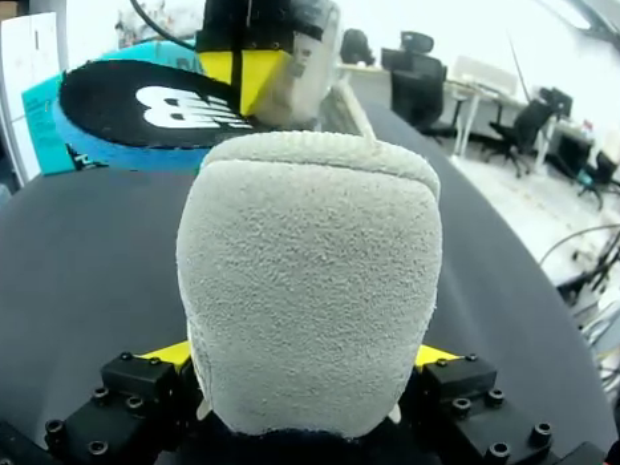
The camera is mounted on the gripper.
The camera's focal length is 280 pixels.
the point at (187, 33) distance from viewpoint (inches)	80.2
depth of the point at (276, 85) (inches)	4.9
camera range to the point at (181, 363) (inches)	3.2
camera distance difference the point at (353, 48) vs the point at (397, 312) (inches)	94.4
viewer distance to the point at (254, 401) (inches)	2.6
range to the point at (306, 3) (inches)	4.1
